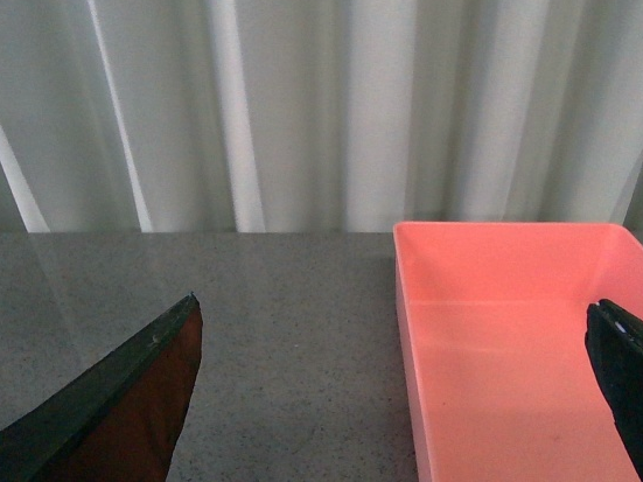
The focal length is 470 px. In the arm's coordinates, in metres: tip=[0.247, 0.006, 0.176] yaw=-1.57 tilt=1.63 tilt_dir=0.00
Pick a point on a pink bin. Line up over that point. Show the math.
Pink bin: pixel (511, 343)
Going straight down, the gripper lands: below the image
Offset right in the image ≈ 0.157 m
Offset up in the image ≈ 0.289 m
Image right, in the arm's axes = (cos(yaw), sin(yaw)) = (cos(-1.57), sin(-1.57)) = (0.001, -1.000)
Image up, in the arm's axes = (-sin(yaw), cos(yaw)) = (1.000, 0.001)
Move = offset right × image right + offset up × image up = 0.157 × (0.001, -1.000) + 0.289 × (1.000, 0.001) = (0.289, -0.157) m
New position = tip + move = (0.247, 0.006) + (0.289, -0.157) = (0.536, -0.151) m
Length of the move = √(0.289² + (-0.157)²) = 0.329 m
Lined up before moving (within 0.02 m)? 0.329 ≥ 0.02, so no
